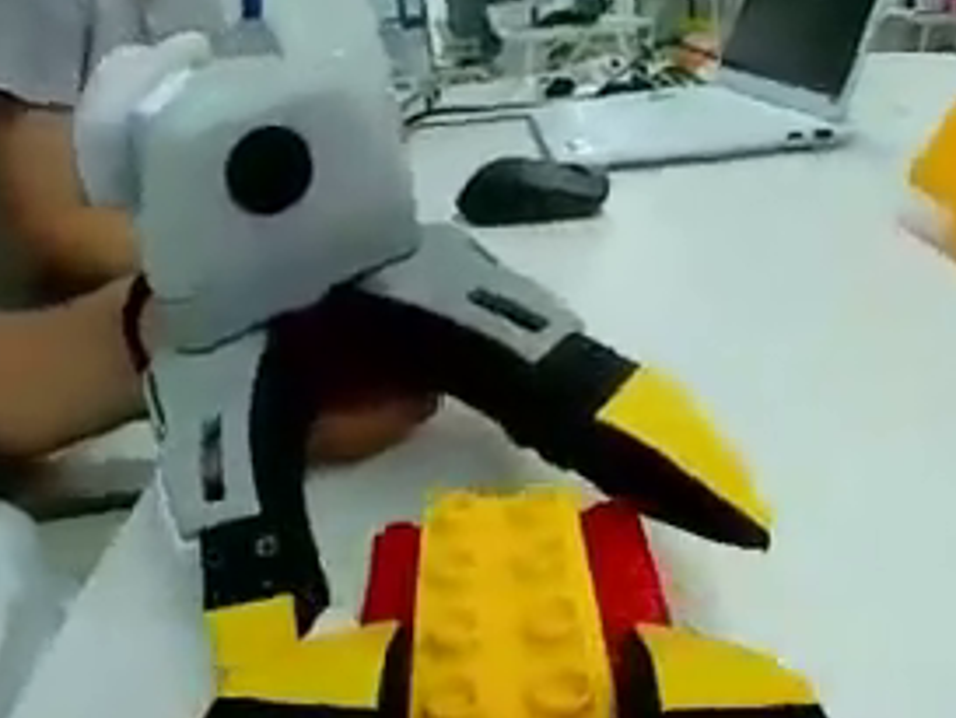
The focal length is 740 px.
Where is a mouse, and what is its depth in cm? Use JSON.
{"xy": [516, 190], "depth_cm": 46.6}
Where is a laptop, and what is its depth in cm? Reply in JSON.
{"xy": [772, 99], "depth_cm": 70.3}
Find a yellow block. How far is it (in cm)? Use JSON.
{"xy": [509, 646], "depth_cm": 10.2}
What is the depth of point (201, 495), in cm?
15.8
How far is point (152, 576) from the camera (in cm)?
18.8
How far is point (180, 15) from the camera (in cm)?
79.3
